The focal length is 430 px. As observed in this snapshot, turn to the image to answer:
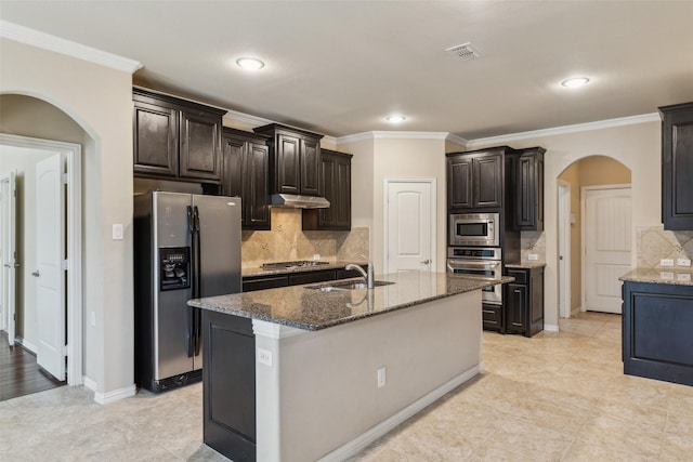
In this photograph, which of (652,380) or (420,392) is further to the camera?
(652,380)

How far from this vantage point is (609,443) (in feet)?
8.82

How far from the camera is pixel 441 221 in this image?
596 centimetres

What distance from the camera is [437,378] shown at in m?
3.39

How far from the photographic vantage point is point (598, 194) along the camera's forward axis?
22.9 feet

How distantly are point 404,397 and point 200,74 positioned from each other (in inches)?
120

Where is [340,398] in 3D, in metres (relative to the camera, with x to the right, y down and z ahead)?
(-0.03, 0.97, 2.51)

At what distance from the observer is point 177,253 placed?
140 inches

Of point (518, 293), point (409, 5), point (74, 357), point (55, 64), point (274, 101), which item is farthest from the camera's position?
point (518, 293)

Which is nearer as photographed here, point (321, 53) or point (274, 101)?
point (321, 53)

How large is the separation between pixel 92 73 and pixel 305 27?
169 cm

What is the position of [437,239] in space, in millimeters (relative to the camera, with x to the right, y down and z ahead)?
(1247, 118, 5914)

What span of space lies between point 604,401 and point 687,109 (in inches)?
110

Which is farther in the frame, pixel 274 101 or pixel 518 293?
pixel 518 293

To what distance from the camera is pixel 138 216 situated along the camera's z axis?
3633 millimetres

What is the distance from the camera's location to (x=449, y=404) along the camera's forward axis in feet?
10.8

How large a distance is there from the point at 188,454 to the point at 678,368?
4.00 meters

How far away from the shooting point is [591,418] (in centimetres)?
304

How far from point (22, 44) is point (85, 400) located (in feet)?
8.51

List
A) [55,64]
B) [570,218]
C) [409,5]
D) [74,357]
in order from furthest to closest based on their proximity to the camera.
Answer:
1. [570,218]
2. [74,357]
3. [55,64]
4. [409,5]

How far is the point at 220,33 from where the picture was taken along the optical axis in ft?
9.55

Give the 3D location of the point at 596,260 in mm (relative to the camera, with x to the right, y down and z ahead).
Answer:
(4037, 473, 7020)

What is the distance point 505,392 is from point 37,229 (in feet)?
15.2
